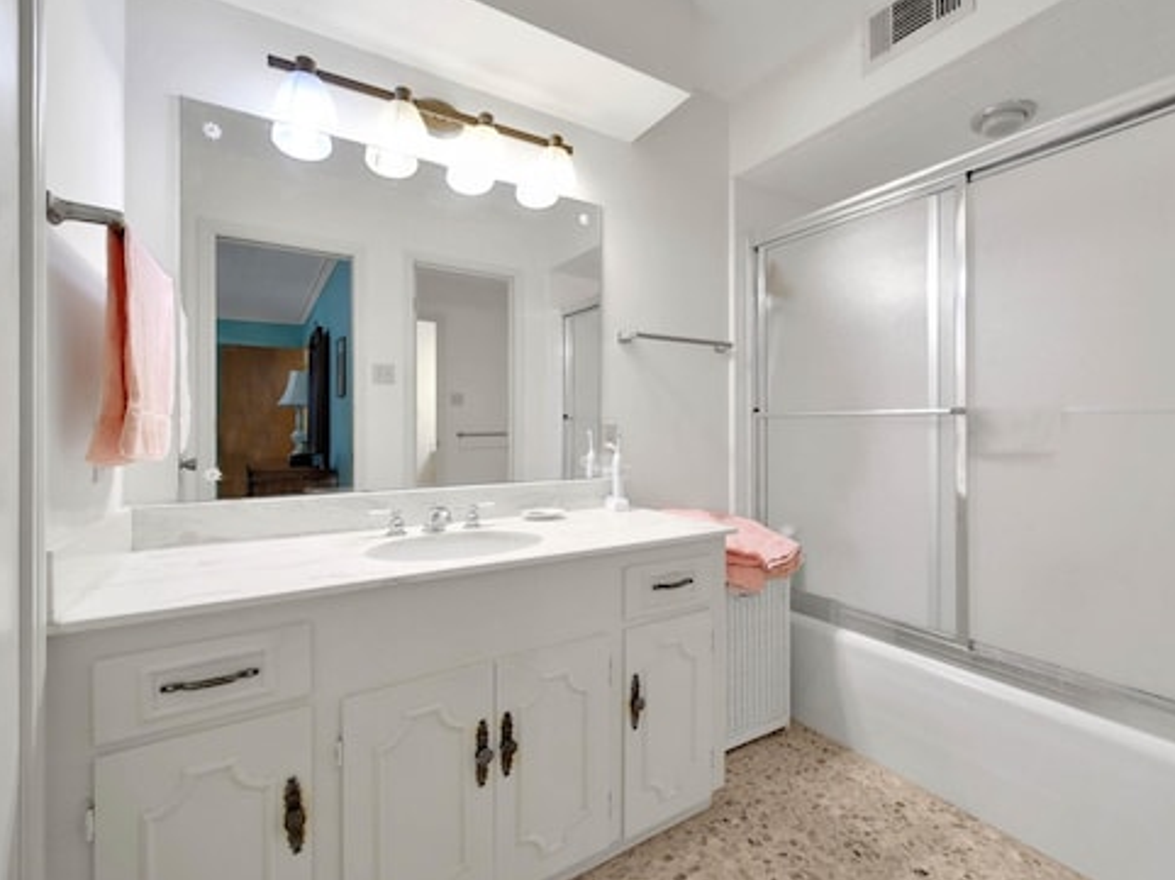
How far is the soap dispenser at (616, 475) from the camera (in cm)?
194.7
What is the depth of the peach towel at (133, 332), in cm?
97.3
